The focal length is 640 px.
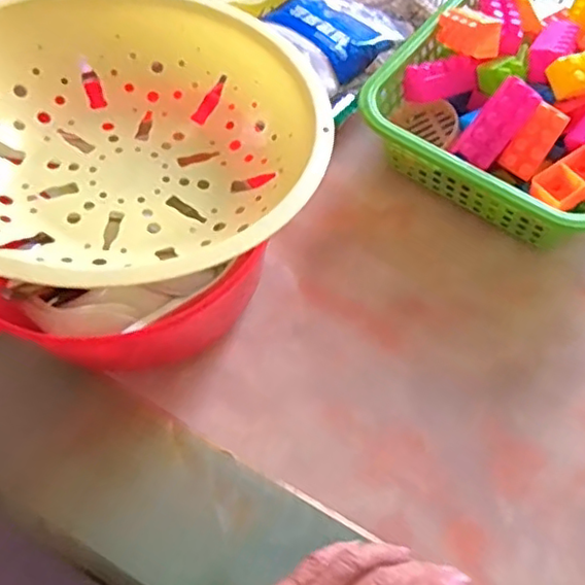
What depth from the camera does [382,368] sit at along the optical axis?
47.1cm

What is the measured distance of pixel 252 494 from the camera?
430mm

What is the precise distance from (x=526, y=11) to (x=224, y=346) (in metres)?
0.392

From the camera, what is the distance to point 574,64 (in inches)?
19.34

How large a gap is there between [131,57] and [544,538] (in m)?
0.440

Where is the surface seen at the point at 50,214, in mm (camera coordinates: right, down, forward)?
(-151, -50, 422)

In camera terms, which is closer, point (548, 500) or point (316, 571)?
point (316, 571)

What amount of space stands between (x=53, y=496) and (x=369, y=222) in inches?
11.87

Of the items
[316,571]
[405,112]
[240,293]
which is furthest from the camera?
[405,112]

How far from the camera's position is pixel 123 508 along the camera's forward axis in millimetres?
438

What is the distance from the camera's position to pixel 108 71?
47.8 centimetres

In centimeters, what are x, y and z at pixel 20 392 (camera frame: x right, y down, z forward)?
(-18.7, 6.8, 47.9)

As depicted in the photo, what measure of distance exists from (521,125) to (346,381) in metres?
0.240

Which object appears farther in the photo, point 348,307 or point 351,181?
point 351,181

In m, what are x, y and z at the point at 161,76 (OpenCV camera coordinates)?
(-0.097, -0.162, 0.483)

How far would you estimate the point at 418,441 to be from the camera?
444 mm

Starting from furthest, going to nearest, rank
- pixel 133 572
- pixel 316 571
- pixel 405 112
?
pixel 405 112 > pixel 133 572 > pixel 316 571

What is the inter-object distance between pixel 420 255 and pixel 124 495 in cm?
27.5

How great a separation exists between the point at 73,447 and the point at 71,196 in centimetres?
16.9

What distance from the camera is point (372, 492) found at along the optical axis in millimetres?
429

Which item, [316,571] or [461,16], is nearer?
[316,571]

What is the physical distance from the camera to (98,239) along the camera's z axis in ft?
1.365

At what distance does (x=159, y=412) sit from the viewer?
1.525ft
